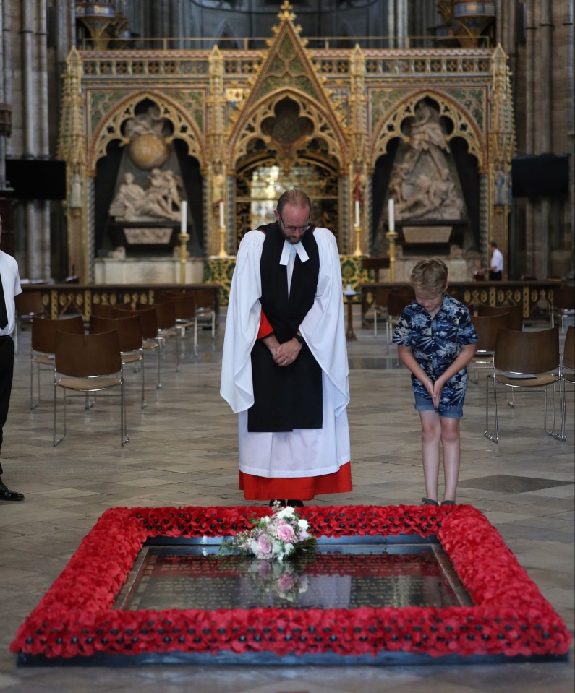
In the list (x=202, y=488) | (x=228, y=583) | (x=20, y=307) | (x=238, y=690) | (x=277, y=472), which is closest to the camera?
(x=238, y=690)

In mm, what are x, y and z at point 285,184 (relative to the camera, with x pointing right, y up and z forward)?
(-53, 3929, 28031)

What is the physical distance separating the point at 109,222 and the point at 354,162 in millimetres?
5701

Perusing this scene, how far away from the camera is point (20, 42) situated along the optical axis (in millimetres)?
24906

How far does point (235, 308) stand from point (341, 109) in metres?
20.0

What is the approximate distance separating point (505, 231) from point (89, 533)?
69.5ft

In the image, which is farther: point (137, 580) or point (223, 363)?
point (223, 363)

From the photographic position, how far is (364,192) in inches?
1006

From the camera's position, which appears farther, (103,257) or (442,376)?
(103,257)

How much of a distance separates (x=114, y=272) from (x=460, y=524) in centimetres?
2130

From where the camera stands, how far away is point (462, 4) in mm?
28125

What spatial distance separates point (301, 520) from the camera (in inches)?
212

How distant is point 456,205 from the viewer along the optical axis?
86.3ft

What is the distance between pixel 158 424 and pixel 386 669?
6379 millimetres

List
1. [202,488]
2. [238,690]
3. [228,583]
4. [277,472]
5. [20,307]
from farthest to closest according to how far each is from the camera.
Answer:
[20,307], [202,488], [277,472], [228,583], [238,690]

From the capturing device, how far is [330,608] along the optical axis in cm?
450

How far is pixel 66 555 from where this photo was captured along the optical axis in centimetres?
577

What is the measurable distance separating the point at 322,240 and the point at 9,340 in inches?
91.0

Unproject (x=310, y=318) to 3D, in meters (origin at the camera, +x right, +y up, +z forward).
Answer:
(0.12, 0.15, 6.14)

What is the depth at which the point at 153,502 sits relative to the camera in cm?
702

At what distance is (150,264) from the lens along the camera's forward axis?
85.8 feet

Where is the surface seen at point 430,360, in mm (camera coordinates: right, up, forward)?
(781, -75, 6301)

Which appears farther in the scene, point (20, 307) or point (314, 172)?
point (314, 172)
